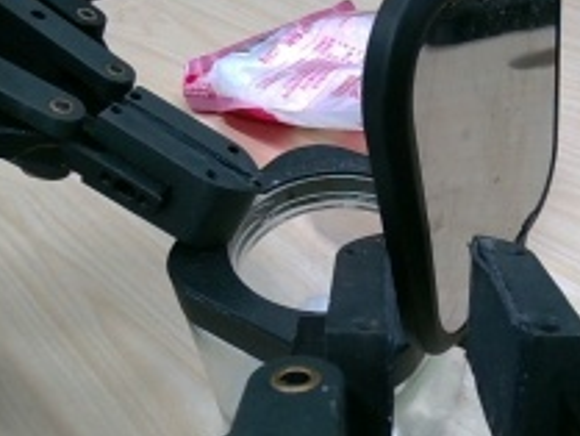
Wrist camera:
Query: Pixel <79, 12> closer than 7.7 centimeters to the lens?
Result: No.
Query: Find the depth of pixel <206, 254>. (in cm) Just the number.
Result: 16.0
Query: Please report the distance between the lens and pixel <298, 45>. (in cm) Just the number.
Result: 36.2
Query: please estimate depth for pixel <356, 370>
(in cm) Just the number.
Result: 7.3
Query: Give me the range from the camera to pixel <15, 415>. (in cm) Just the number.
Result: 23.6
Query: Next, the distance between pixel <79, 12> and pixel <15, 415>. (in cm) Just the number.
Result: 14.8
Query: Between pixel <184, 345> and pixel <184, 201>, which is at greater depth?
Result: pixel <184, 345>
